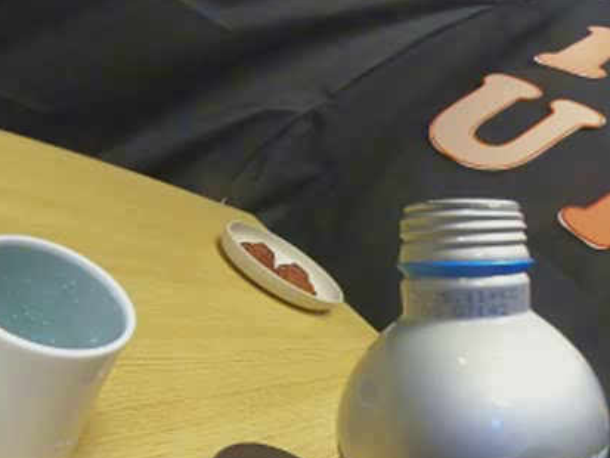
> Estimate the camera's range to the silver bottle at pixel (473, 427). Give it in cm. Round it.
8 centimetres
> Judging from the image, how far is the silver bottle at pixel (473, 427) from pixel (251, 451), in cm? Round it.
24 centimetres
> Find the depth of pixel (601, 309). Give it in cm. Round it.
62 centimetres
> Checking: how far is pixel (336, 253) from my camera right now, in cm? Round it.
94 centimetres
